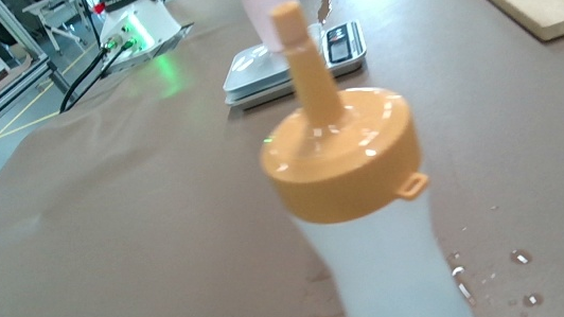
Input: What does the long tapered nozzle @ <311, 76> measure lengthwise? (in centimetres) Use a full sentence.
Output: The real-world length of the long tapered nozzle @ <311, 76> comes to approximately 3.6 centimeters.
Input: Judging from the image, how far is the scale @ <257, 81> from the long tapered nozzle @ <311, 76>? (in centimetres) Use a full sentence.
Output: The vector from the scale @ <257, 81> to the long tapered nozzle @ <311, 76> has a length of 44.8 centimeters.
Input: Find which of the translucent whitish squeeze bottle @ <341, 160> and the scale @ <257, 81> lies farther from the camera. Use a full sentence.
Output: Seen from the camera, of the translucent whitish squeeze bottle @ <341, 160> and the scale @ <257, 81> the further one is the scale.
